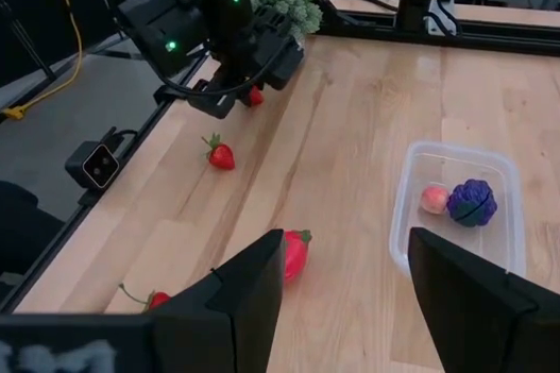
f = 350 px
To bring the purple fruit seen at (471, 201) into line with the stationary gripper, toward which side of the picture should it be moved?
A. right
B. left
B. left
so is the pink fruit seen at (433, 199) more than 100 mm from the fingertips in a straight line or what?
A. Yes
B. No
A. Yes
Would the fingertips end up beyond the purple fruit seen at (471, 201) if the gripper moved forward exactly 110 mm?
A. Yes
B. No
B. No
